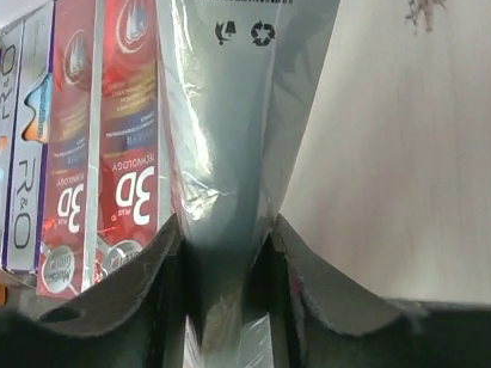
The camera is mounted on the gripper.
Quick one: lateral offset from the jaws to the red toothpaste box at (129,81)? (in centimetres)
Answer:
Left 5.2 centimetres.
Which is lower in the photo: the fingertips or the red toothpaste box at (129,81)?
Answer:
The fingertips.
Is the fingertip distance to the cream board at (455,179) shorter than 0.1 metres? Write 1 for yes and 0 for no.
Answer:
1
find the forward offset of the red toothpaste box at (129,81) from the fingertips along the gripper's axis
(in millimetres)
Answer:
110 millimetres.
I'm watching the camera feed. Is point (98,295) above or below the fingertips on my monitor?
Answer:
Below.
